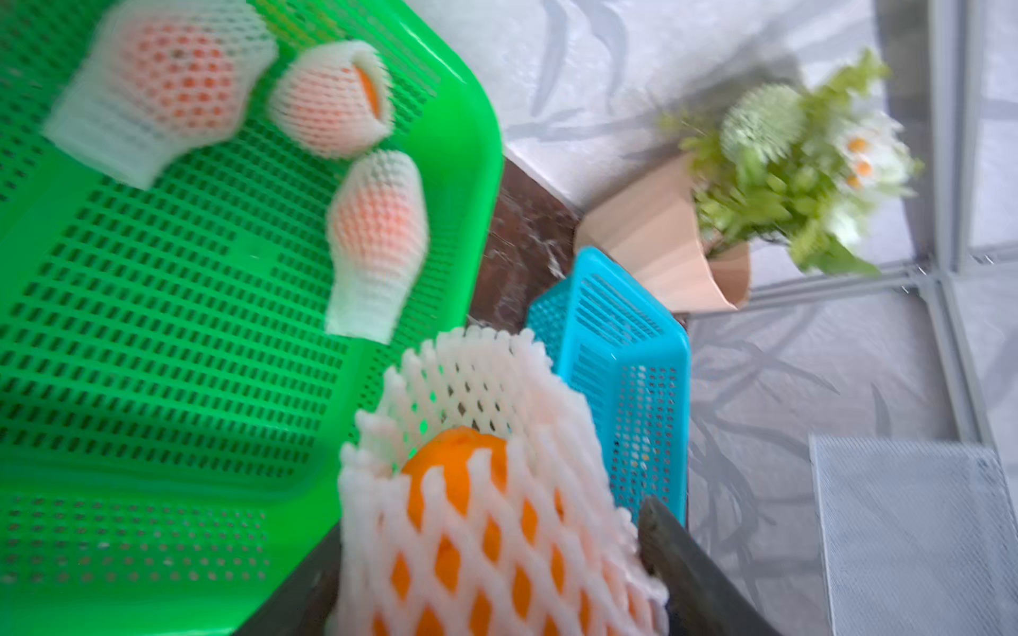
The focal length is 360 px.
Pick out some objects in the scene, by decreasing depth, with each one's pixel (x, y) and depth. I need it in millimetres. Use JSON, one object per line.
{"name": "blue plastic basket", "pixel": [611, 341], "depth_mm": 537}
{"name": "beige flower pot", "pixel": [649, 228], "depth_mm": 427}
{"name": "artificial flower bouquet", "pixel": [805, 171], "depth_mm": 313}
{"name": "white mesh panel", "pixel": [377, 228], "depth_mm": 253}
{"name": "white mesh panel", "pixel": [321, 102], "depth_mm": 249}
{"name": "green plastic basket", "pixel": [177, 408], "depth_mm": 229}
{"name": "white mesh panel", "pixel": [159, 81], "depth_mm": 196}

